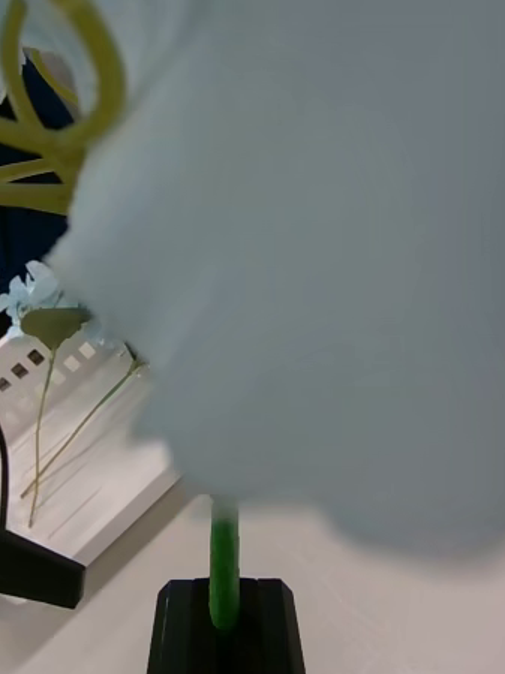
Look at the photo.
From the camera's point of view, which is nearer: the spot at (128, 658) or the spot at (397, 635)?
The spot at (397, 635)
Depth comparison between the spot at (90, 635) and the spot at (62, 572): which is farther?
The spot at (90, 635)
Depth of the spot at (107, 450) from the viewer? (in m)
Roughly 0.644 meters
